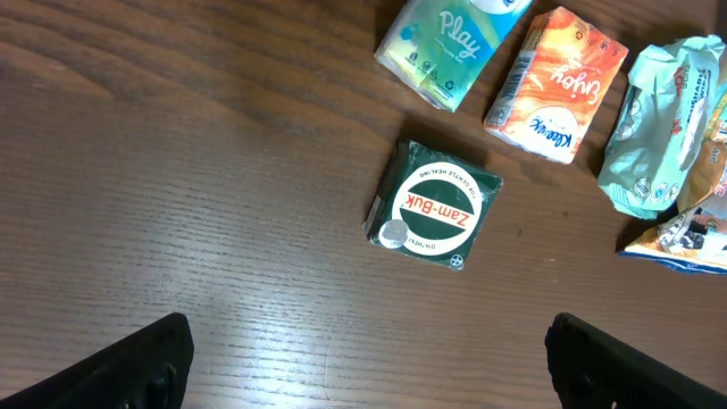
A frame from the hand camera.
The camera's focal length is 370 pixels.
Question: In image pixel coordinates, with x growing rightward, does the green pack near (437, 192) have a larger x value than the orange pack near (569, 61)?
Answer: no

Question: Sorting the orange pack near (569, 61) and the green pack near (437, 192) by pixel x in ascending order, which comes first, the orange pack near (569, 61) or the green pack near (437, 192)?
Answer: the green pack

Question: If a scanner read this picture from top to bottom, which of the orange pack near (569, 61) or the green pack near (437, 192) would get scanned first?
Answer: the orange pack

